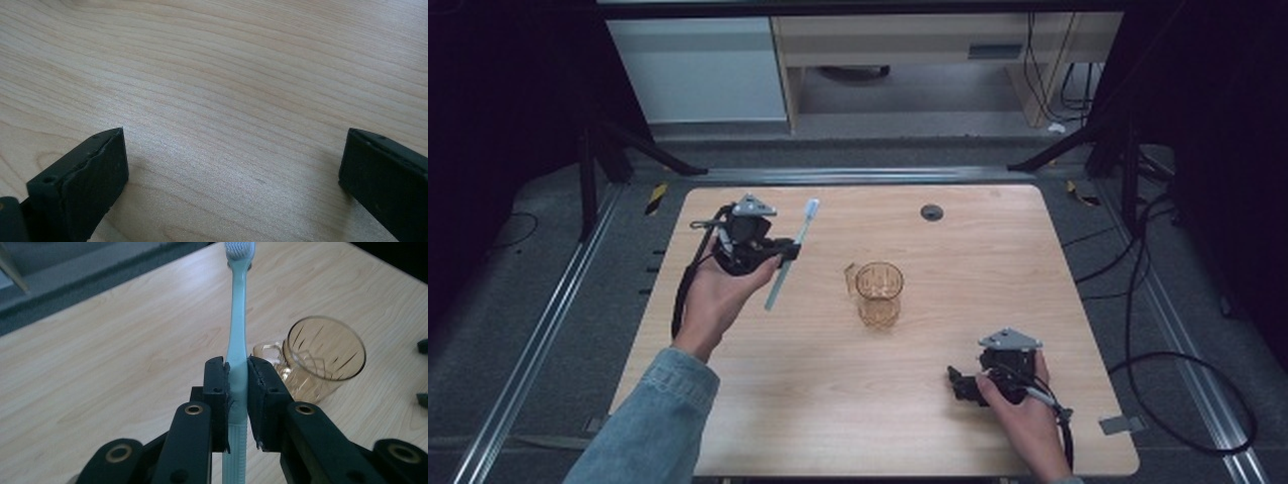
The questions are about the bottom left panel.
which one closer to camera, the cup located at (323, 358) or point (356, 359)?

point (356, 359)

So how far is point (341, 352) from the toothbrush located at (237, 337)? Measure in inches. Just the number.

7.4

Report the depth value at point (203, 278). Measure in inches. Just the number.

16.4

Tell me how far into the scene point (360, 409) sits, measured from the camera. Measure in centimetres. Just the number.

28.8

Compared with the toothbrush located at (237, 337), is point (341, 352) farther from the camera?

yes

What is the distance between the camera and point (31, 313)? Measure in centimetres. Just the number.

115.1

